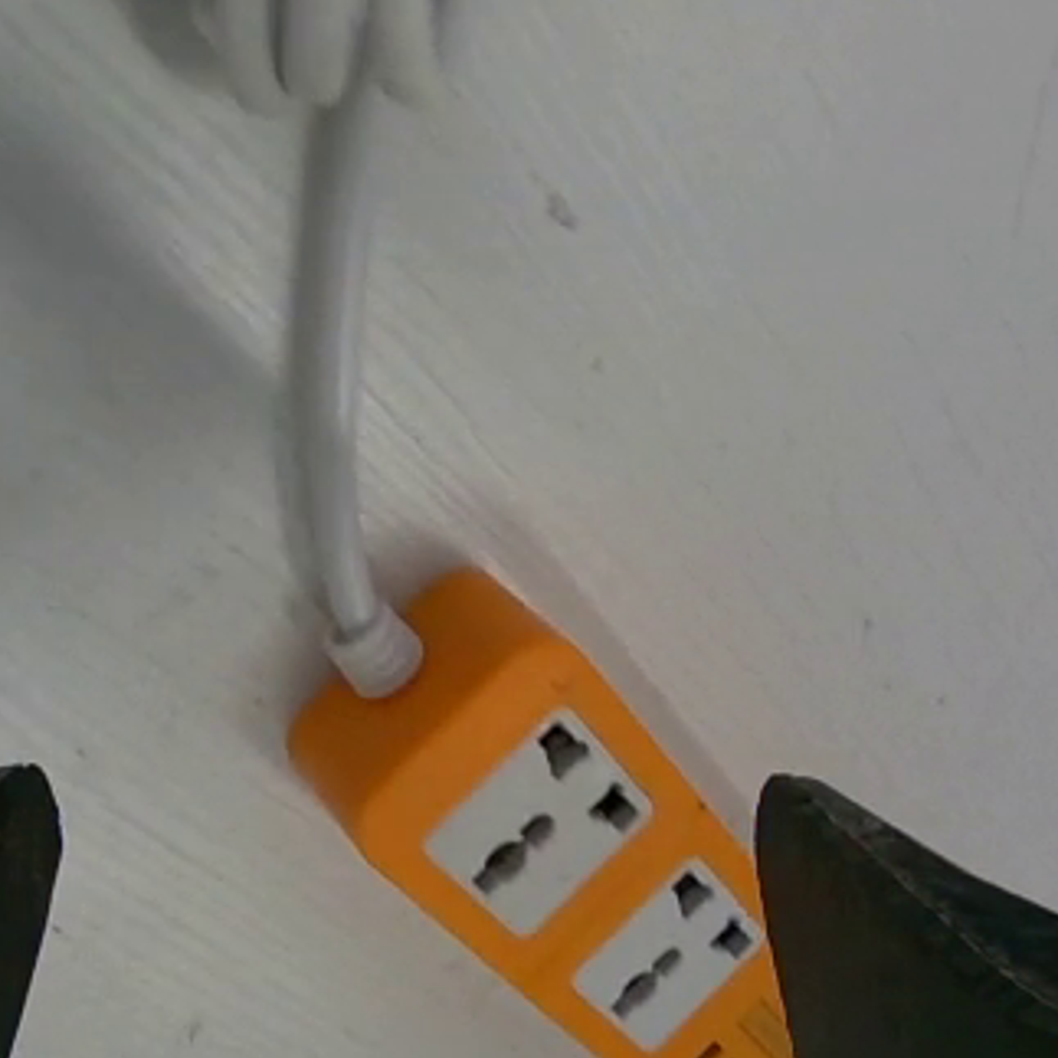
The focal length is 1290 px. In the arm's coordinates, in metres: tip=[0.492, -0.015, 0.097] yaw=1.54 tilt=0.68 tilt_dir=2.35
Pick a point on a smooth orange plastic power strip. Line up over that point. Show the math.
Smooth orange plastic power strip: pixel (394, 761)
Going straight down, the gripper lands at: (191, 597)
Offset right in the image ≈ 0.023 m
Offset up in the image ≈ -0.023 m
Image right, in the arm's axes = (cos(yaw), sin(yaw)) = (cos(1.54), sin(1.54)) = (0.031, 1.000)
Image up, in the arm's axes = (-sin(yaw), cos(yaw)) = (-1.000, 0.031)
Move = offset right × image right + offset up × image up = 0.023 × (0.031, 1.000) + (-0.023) × (-1.000, 0.031) = (0.024, 0.022) m
New position = tip + move = (0.492, -0.015) + (0.024, 0.022) = (0.516, 0.007) m
Length of the move = √(0.024² + 0.022²) = 0.033 m
Lined up before moving (within 0.02 m)? 0.033 ≥ 0.02, so no
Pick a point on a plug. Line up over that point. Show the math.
Plug: pixel (506, 791)
Going straight down, the gripper lands at: (191, 597)
Offset right in the image ≈ 0.042 m
Offset up in the image ≈ -0.032 m
Image right, in the arm's axes = (cos(yaw), sin(yaw)) = (cos(1.54), sin(1.54)) = (0.031, 1.000)
Image up, in the arm's axes = (-sin(yaw), cos(yaw)) = (-1.000, 0.031)
Move = offset right × image right + offset up × image up = 0.042 × (0.031, 1.000) + (-0.032) × (-1.000, 0.031) = (0.033, 0.041) m
New position = tip + move = (0.492, -0.015) + (0.033, 0.041) = (0.525, 0.026) m
Length of the move = √(0.033² + 0.041²) = 0.053 m
Lined up before moving (within 0.02 m)? 0.053 ≥ 0.02, so no
